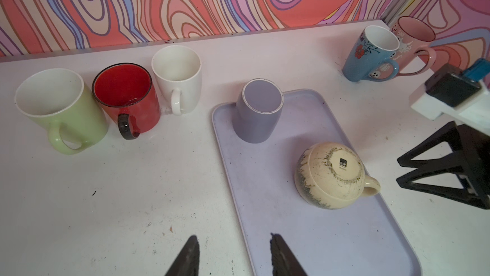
Counting only the direction the gripper points, the grey-lilac mug seen at (260, 100) is ahead of the jaw tips by 0.254 m.
When the pale green mug seen at (54, 99) and the black handle are compared by distance to the fingertips, the closer is the black handle.
In the camera picture, the jaws need to travel toward the white mug seen at (176, 63) by going up.
Seen from the wrist camera, the red mug seen at (124, 89) is offset from the fingertips by 0.205 m to the left.
The camera sees the red mug seen at (124, 89) at a depth of 0.354 m.
